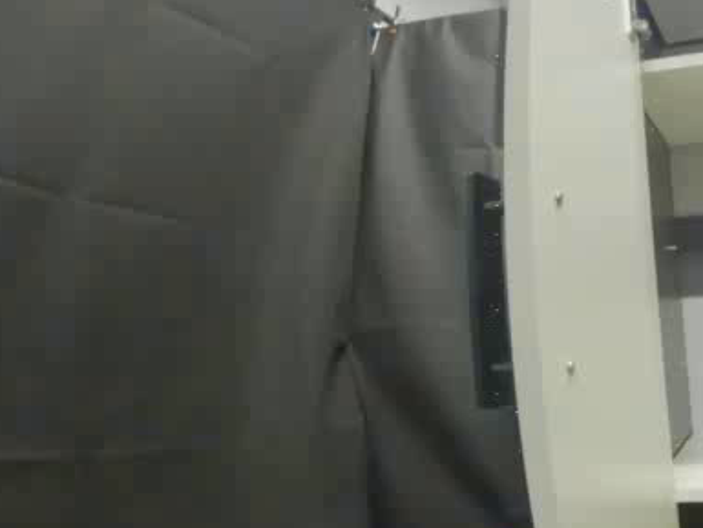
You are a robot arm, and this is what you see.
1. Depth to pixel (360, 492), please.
roughly 106.5 cm
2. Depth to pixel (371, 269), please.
roughly 119.6 cm
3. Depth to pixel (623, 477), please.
roughly 33.6 cm
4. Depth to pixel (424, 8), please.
roughly 224.4 cm
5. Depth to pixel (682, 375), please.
roughly 60.7 cm
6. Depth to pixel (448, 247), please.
roughly 110.9 cm
